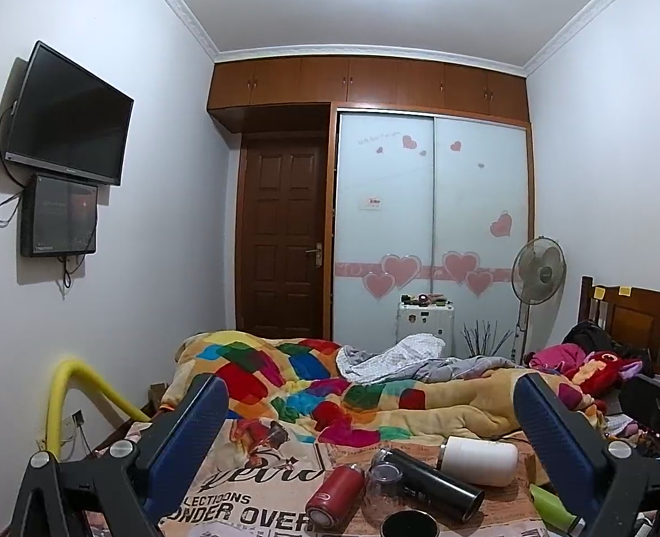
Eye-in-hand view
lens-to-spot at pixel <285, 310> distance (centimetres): 308
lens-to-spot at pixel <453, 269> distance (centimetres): 233
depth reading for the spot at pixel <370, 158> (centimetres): 236
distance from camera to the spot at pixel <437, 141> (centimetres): 230
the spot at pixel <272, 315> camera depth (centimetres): 310
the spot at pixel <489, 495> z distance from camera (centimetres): 45
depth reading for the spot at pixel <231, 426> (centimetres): 78
